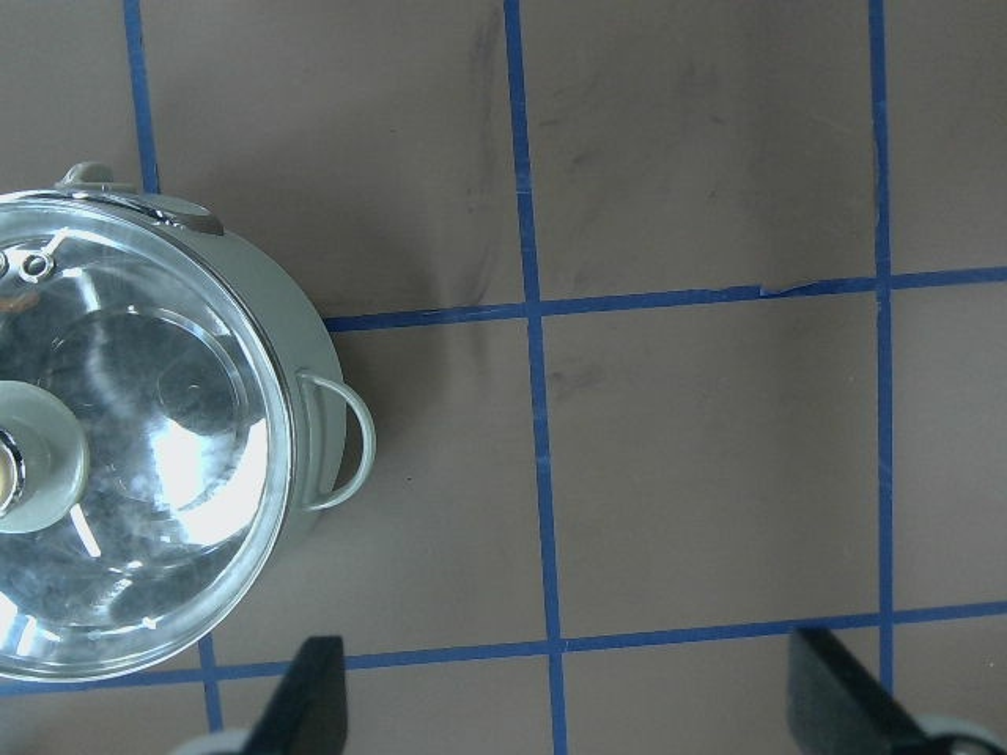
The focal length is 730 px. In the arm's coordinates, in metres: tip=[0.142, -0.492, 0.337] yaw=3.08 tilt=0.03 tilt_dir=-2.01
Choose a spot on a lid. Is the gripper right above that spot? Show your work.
Lid: pixel (145, 420)
Spot straight below the gripper: (520, 431)
Gap right in the image ≈ -0.220 m
Gap up in the image ≈ 0.020 m
Image right, in the arm's axes = (cos(yaw), sin(yaw)) = (cos(3.08), sin(3.08)) = (-0.998, 0.062)
Image up, in the arm's axes = (-sin(yaw), cos(yaw)) = (-0.062, -0.998)
Move = gap right × image right + gap up × image up = -0.220 × (-0.998, 0.062) + 0.020 × (-0.062, -0.998) = (0.218, -0.034) m
New position = tip + move = (0.142, -0.492) + (0.218, -0.034) = (0.360, -0.526) m
Distance to move = √(0.218² + (-0.034)²) = 0.221 m
Lined up (within 0.02 m)? 0.221 ≥ 0.02, so no
